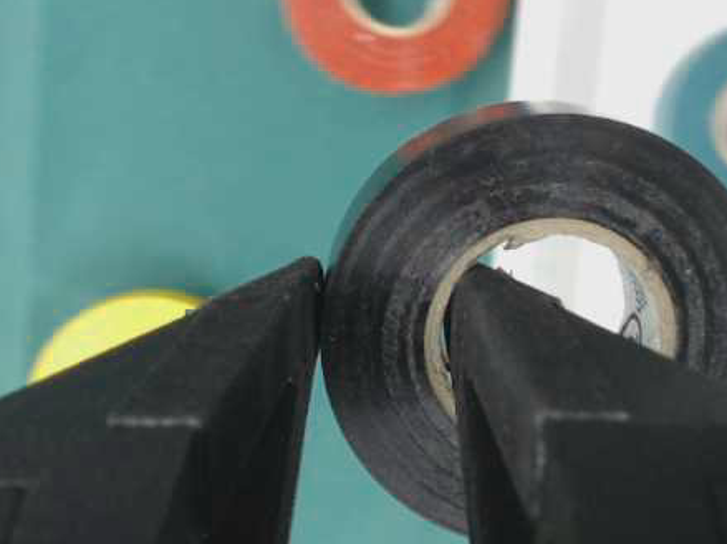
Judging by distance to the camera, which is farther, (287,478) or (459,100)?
(459,100)

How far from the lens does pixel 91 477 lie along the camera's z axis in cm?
8.2

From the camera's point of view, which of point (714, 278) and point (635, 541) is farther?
point (714, 278)

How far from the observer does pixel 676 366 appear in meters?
0.101

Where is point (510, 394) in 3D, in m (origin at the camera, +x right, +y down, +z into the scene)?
(0.013, 0.011, 0.098)

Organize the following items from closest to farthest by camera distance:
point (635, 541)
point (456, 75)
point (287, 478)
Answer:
point (635, 541) < point (287, 478) < point (456, 75)

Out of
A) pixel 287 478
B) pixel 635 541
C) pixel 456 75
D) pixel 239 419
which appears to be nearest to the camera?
pixel 635 541

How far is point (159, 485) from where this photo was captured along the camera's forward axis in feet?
0.268

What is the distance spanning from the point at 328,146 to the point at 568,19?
9.0 centimetres

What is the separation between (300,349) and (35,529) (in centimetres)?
6.1

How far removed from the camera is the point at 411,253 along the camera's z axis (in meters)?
0.147

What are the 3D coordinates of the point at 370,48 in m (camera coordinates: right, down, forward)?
(0.002, -0.072, 0.345)

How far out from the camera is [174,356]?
0.106 m

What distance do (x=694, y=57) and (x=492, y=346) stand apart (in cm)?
27.3

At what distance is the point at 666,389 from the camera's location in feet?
0.309

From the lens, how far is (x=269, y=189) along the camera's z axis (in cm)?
36.8

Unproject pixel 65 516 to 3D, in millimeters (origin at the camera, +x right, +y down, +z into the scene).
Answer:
(-22, 18, 80)

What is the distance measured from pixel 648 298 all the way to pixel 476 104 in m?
0.227

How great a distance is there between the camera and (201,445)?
0.297ft

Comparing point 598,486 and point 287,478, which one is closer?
point 598,486

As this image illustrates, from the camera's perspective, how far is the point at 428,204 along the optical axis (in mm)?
145
